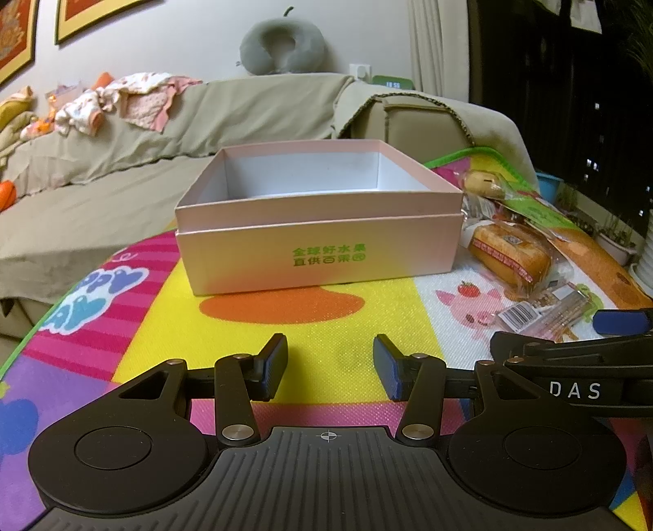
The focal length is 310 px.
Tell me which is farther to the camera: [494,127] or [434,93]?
[434,93]

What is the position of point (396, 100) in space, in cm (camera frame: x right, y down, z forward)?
(11.3, -27.7, 43.6)

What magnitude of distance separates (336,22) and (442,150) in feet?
3.114

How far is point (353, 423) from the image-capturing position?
127 millimetres

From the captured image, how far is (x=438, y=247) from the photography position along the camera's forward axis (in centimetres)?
21.2

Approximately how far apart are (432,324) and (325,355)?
2.82 inches

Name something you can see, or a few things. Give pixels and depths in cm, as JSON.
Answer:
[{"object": "covered sofa", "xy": [123, 163], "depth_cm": 95.0}, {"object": "colourful play mat", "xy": [327, 319], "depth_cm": 18.9}, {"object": "grey neck pillow", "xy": [282, 45], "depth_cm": 94.4}]

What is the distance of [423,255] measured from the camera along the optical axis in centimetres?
21.5

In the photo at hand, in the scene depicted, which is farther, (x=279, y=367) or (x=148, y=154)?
(x=148, y=154)

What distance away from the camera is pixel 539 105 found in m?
2.077

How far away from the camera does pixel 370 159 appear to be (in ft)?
1.165

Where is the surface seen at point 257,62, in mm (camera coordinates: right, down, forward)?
(-263, -775, 929)

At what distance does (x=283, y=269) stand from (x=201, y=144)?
3.197 feet

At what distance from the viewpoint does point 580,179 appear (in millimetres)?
1799

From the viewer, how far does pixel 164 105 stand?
866mm

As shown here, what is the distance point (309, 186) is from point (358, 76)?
0.989 meters

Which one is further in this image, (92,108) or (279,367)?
(92,108)

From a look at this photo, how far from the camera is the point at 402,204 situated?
19.0 cm
